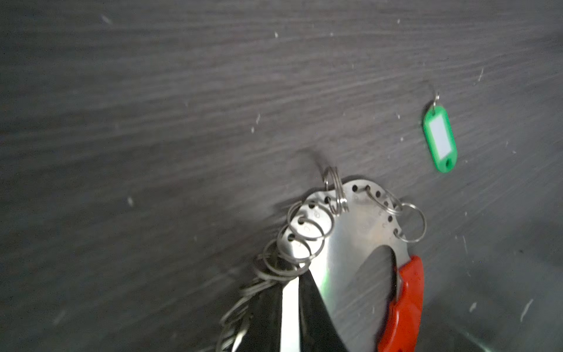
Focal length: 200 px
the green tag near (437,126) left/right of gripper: right
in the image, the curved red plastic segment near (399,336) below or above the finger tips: below
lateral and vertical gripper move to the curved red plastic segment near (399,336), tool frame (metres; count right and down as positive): 0.07, 0.06
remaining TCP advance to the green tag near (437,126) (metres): 0.08
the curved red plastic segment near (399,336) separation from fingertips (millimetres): 98
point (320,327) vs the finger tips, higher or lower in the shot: lower
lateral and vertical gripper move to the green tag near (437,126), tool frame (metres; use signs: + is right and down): 0.11, -0.05
